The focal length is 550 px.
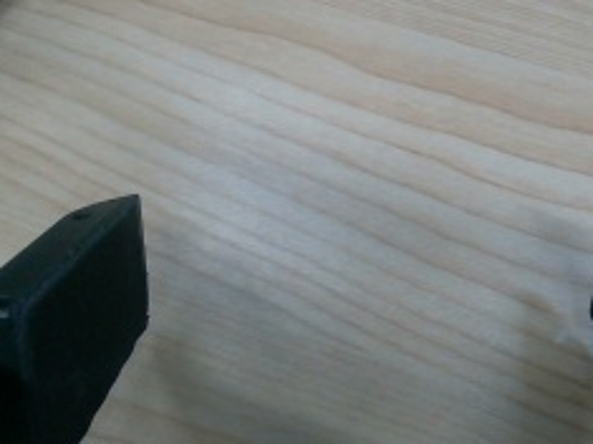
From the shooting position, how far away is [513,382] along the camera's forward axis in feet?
0.328

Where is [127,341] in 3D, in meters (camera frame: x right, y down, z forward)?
(-0.029, 0.020, 0.095)

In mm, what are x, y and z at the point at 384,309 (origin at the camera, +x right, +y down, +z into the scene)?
(18, 17, 108)

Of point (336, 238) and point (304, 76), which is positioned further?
point (304, 76)

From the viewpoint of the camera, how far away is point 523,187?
120 millimetres

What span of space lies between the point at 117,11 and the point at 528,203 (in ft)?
0.398

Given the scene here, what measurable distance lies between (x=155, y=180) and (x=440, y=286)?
0.067 meters

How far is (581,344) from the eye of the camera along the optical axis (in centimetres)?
10.3

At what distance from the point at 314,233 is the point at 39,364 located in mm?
64

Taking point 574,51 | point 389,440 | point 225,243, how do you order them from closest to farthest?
point 389,440 < point 225,243 < point 574,51

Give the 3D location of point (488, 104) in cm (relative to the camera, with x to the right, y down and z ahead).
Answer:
(4.7, -2.9, 13.1)

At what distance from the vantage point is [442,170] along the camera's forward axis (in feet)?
0.404

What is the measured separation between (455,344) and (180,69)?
0.095 metres

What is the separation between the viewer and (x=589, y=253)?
111 millimetres

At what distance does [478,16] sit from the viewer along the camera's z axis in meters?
0.146

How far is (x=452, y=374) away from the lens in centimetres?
10.1

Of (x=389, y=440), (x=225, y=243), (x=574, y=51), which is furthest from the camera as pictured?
(x=574, y=51)

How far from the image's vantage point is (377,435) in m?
0.097

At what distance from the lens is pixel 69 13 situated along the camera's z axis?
0.508ft

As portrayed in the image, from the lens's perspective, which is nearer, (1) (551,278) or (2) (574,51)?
(1) (551,278)

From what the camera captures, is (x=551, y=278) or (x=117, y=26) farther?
(x=117, y=26)

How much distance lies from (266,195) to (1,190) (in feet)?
0.200
